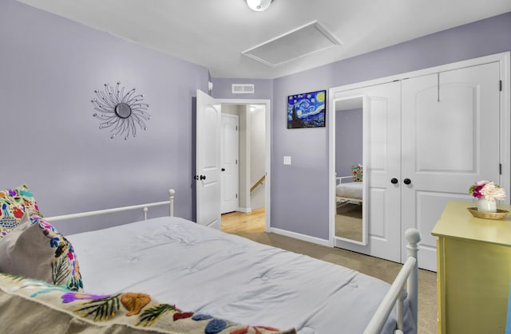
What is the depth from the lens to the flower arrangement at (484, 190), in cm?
158.0
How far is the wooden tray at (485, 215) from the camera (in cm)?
151.3
